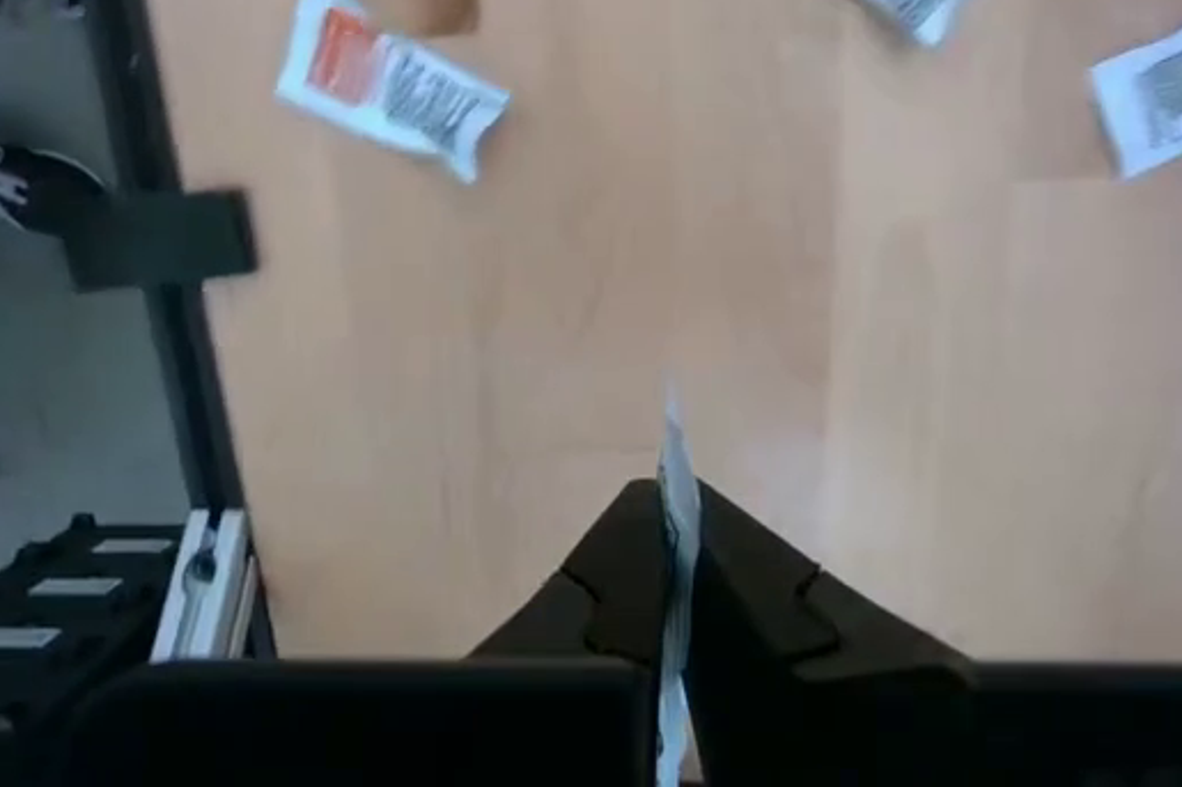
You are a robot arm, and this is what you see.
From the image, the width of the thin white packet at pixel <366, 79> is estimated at 0.03 meters.
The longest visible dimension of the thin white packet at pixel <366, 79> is 0.06 meters.
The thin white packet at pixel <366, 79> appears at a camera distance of 0.20 meters.
